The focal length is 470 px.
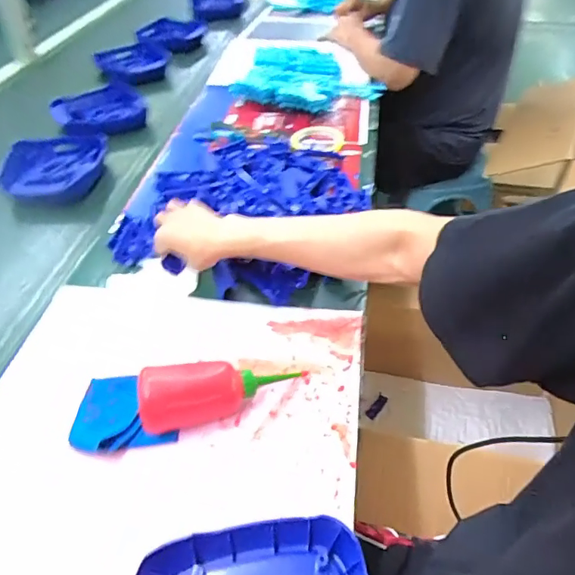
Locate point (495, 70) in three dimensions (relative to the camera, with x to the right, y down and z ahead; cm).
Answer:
(50.7, -52.7, 115.3)

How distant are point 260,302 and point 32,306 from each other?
0.312m

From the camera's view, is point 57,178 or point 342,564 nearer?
point 342,564

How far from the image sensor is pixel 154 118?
1012 millimetres

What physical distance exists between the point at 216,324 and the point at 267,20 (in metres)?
1.199

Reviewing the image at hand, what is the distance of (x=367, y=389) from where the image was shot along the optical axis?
1.321m

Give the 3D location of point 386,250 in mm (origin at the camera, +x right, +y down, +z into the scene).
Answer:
(90, -34, 433)

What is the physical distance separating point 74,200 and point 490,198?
1179 millimetres

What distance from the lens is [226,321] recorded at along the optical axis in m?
0.595

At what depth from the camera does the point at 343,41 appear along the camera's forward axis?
4.028 ft

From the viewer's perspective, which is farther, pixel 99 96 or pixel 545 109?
pixel 545 109

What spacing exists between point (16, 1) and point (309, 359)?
121.3 centimetres

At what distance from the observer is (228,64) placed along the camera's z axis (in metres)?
1.202

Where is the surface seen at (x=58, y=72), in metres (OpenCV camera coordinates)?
(-0.685, -0.644, 1.414)

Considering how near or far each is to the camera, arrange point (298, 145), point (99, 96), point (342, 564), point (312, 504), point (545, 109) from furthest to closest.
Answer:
point (545, 109), point (99, 96), point (298, 145), point (312, 504), point (342, 564)

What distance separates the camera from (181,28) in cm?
129.1

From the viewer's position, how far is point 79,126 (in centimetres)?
91.7

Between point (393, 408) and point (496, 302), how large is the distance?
1030 mm

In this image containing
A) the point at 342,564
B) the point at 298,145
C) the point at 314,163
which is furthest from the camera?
the point at 298,145

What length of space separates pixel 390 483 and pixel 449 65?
90.6cm

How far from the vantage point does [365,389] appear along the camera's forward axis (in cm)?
132.1

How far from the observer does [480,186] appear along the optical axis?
1404 mm

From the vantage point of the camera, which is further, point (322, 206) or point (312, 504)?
point (322, 206)
